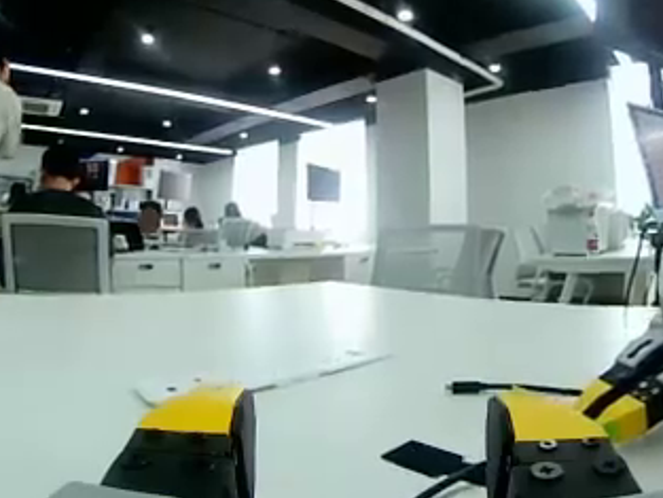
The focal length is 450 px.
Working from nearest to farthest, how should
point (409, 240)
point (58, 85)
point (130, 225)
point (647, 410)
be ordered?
point (647, 410) < point (409, 240) < point (130, 225) < point (58, 85)

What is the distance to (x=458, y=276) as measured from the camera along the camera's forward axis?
1.884 m

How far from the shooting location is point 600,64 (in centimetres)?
367.4

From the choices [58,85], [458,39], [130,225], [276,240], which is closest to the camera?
[130,225]

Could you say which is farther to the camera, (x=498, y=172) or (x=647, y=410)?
(x=498, y=172)

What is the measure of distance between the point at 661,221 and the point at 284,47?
4.216 m

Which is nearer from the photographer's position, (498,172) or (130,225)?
(130,225)

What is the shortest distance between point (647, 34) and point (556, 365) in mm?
663

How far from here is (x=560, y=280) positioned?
7.526 feet

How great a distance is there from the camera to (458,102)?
4191 millimetres

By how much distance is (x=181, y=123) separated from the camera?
582.3 centimetres

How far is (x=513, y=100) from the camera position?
4548mm

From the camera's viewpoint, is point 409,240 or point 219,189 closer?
point 409,240

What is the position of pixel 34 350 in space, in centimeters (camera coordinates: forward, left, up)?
(43.2, 34.5, -13.1)

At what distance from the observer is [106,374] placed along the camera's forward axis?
0.401 metres

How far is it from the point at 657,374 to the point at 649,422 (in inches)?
1.56

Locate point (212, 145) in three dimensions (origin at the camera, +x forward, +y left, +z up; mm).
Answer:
(5726, 1597, 1344)

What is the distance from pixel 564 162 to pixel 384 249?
310.3cm

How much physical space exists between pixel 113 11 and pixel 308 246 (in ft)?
8.998

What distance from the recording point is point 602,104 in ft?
12.491

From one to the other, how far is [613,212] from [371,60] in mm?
3081

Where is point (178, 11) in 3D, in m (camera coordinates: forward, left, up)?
(3.391, 1.395, 2.030)

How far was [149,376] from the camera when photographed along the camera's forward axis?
41.8 cm
